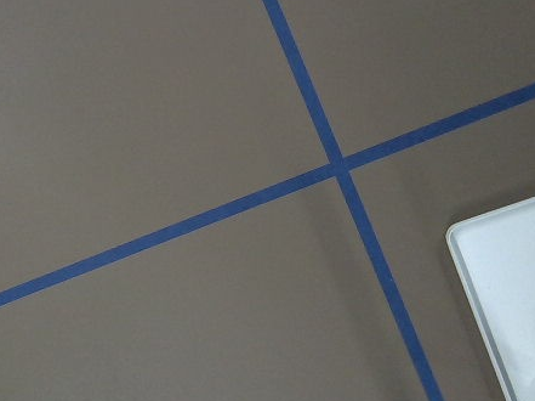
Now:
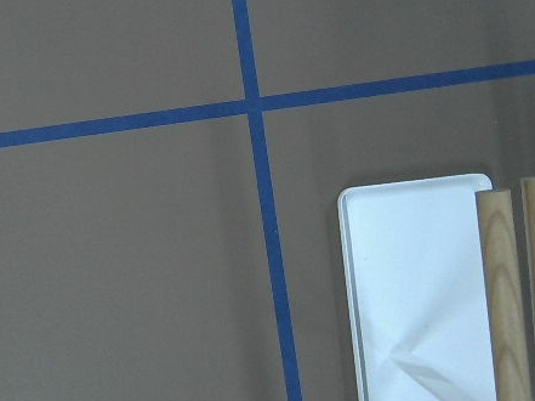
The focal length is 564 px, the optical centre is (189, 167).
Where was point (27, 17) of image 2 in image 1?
[117, 141]
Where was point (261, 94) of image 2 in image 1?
[344, 154]
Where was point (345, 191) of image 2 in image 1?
[451, 228]
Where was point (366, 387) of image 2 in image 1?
out of view
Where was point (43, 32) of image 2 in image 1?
[133, 150]
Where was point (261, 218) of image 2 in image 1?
[373, 270]
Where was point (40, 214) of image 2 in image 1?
[172, 309]
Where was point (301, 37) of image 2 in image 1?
[369, 91]
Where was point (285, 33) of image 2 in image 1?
[353, 91]
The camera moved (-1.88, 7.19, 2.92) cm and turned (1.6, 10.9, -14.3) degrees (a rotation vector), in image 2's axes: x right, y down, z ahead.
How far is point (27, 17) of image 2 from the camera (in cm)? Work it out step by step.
Match in image 1: (117, 141)
Lens distortion: small
With the camera's turn undone = (117, 141) rotated by (-1.6, -10.9, 14.3) degrees = (12, 124)
Parallax in y = 124 − 17 = 107 px
Pixels from centre = 124 − 167 = -43 px
Depth = (focal length × move down − pixels from centre × move ahead) / parallax = (564 × 7.19 − (-43) × 2.92) / 107 = (4055.16 − (-125.56)) / 107 = 4180.72 / 107 = 39.1 cm
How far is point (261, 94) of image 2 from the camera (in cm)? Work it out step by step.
Match in image 1: (344, 154)
Lens distortion: small
With the camera's turn undone = (344, 154) rotated by (-1.6, -10.9, 14.3) degrees = (231, 194)
Parallax in y = 194 − 94 = 100 px
Pixels from centre = 194 − 167 = 27 px
Depth = (focal length × move down − pixels from centre × move ahead) / parallax = (564 × 7.19 − 27 × 2.92) / 100 = (4055.16 − 78.84) / 100 = 3976.32 / 100 = 39.8 cm
